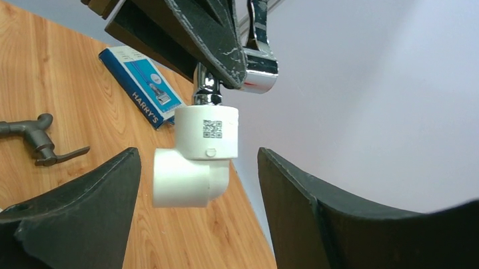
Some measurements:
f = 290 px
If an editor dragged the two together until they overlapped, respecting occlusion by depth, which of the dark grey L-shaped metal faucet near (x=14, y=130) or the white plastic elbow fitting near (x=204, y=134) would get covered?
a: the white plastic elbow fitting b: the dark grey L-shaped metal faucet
b
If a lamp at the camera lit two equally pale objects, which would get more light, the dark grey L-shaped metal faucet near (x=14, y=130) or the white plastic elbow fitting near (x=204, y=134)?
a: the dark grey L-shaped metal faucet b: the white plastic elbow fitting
b
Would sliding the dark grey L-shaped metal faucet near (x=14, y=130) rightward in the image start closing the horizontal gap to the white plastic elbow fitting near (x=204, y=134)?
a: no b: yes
b
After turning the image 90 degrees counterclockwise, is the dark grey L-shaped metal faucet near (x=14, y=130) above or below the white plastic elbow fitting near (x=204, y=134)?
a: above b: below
b
